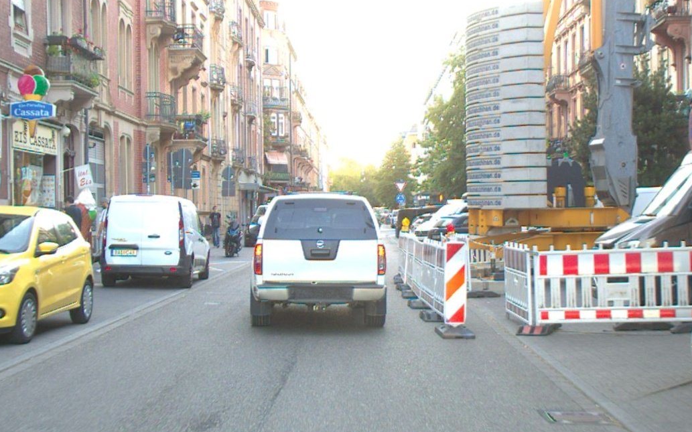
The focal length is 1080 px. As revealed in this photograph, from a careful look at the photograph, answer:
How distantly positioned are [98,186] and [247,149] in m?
39.3

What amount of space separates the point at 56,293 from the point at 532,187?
37.5ft

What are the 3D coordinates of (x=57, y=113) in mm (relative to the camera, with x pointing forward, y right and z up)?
(23513, -6223, 2104)

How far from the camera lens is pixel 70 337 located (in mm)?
13448

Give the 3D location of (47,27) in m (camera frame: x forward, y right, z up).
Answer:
(26.86, -7.36, 4.43)

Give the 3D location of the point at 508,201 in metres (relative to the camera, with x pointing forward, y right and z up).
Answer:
(22.47, 3.38, 0.28)

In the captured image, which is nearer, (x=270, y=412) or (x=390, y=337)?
(x=270, y=412)

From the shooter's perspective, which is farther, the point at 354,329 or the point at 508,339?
the point at 354,329

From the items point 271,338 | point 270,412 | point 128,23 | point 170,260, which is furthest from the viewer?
point 128,23

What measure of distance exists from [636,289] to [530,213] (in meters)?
7.72

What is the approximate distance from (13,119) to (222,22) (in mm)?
34661

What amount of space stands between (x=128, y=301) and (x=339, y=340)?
6.19 meters

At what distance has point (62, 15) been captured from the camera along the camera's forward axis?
94.7 ft

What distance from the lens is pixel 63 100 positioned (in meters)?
26.9

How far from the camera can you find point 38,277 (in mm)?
12780

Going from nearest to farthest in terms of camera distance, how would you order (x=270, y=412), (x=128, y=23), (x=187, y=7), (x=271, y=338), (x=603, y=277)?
1. (x=270, y=412)
2. (x=271, y=338)
3. (x=603, y=277)
4. (x=128, y=23)
5. (x=187, y=7)

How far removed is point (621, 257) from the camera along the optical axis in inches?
548

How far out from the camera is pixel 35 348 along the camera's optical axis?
12203 mm

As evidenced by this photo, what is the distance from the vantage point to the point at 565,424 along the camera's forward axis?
824cm

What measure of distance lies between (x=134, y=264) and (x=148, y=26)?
18.8 m

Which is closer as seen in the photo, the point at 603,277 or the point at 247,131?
the point at 603,277

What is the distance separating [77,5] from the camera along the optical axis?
29.6 m

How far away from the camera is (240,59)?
70.3 meters
